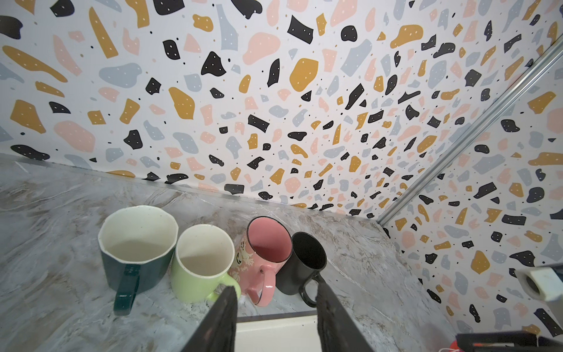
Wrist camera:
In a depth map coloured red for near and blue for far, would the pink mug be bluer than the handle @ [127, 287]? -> Yes
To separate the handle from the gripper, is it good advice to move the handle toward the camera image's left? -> Yes
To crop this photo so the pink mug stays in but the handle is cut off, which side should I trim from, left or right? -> Left
